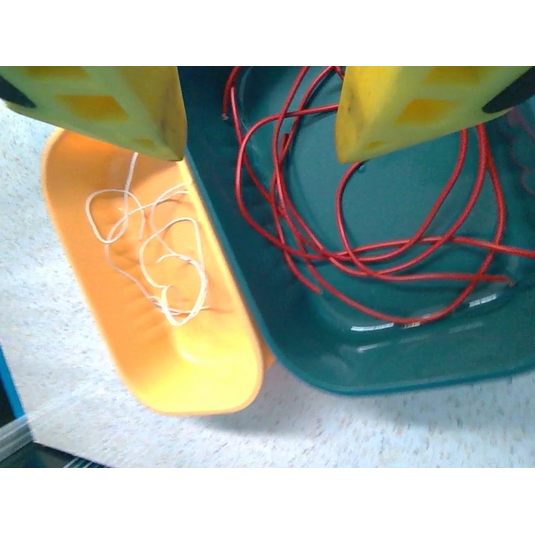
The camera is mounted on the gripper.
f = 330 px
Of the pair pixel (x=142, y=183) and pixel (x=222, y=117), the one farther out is pixel (x=142, y=183).
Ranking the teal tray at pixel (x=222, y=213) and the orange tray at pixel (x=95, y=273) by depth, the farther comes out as the orange tray.
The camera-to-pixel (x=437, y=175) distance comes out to 7.8 in.
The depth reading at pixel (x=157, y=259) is 12.6 in.
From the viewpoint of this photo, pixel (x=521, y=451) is 8.6 in away.
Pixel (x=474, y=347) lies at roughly 6.7 in from the camera.
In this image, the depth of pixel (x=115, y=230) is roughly 12.6 in.
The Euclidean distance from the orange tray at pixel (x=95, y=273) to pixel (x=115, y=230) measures 1.9 in.
